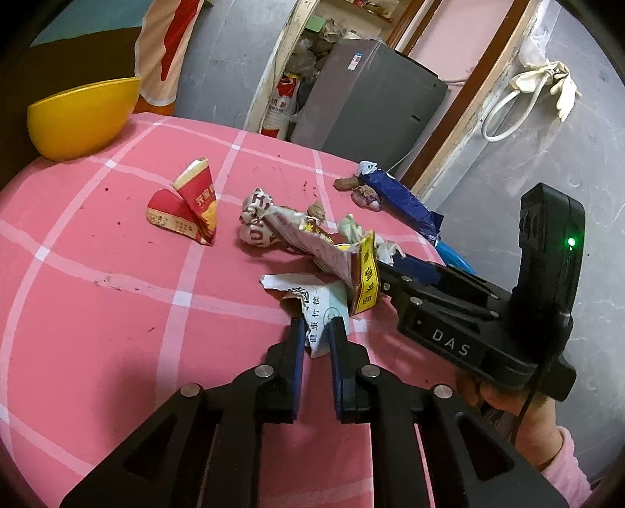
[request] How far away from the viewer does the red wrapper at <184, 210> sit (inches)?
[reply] 5
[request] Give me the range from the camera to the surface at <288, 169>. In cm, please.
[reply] 26
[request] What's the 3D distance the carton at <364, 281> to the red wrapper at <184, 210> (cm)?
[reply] 12
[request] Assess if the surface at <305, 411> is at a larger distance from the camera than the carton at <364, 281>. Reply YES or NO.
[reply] NO.
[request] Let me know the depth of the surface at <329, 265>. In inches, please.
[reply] 5
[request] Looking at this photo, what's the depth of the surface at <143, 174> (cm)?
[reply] 15
